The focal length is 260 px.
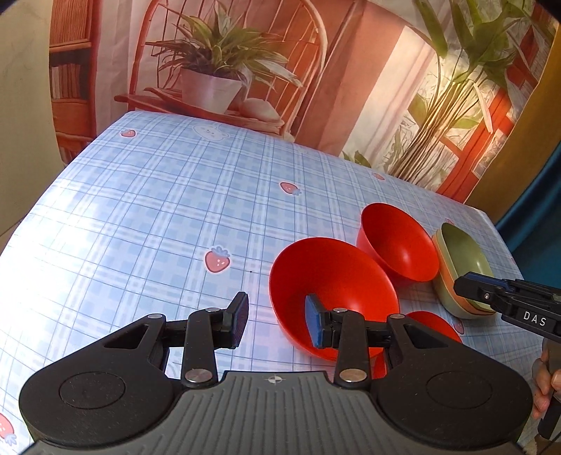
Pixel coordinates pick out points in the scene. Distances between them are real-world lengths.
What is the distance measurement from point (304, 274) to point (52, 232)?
0.266m

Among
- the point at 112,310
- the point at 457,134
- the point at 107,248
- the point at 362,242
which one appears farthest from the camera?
the point at 457,134

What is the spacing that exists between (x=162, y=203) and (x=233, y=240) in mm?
94

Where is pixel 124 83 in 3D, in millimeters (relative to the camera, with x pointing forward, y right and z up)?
(489, -371, 370)

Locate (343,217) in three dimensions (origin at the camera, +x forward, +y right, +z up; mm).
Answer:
(354, 93, 23)

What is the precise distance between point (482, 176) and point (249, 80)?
2.095 ft

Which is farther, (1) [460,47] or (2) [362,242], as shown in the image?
(1) [460,47]

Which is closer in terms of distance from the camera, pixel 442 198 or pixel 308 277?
pixel 308 277

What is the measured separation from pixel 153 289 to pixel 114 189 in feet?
0.475

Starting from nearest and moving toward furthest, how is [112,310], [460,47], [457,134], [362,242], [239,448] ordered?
[239,448]
[112,310]
[362,242]
[460,47]
[457,134]

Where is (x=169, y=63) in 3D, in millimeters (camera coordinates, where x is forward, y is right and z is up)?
(453, -233, 374)

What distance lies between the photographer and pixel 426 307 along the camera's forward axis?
28.6 cm

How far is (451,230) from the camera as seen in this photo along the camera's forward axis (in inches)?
13.43

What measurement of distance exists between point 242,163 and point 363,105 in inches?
12.52

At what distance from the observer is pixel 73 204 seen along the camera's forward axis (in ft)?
0.776

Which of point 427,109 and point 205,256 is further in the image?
point 427,109

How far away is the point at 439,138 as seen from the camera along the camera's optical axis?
50.6 cm

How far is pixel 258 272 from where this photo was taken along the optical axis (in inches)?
10.05

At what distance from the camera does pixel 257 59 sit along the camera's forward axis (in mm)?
443

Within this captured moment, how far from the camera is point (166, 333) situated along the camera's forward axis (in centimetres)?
8.5

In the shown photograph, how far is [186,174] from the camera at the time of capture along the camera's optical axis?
1.053 feet

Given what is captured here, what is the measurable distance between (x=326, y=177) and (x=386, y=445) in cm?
40.5

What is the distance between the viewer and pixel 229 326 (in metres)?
0.096
